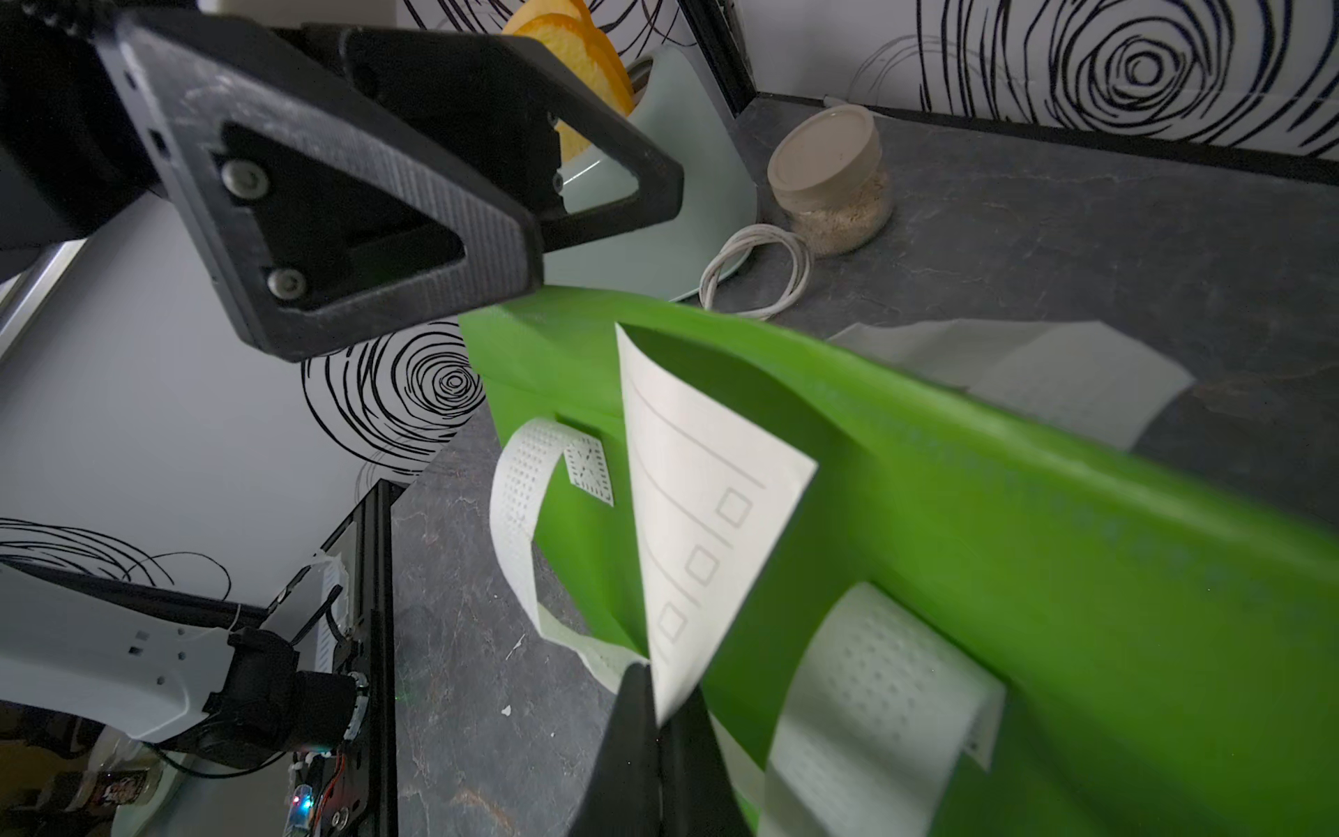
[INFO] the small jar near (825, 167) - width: 8 centimetres.
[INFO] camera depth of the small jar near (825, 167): 33 centimetres.
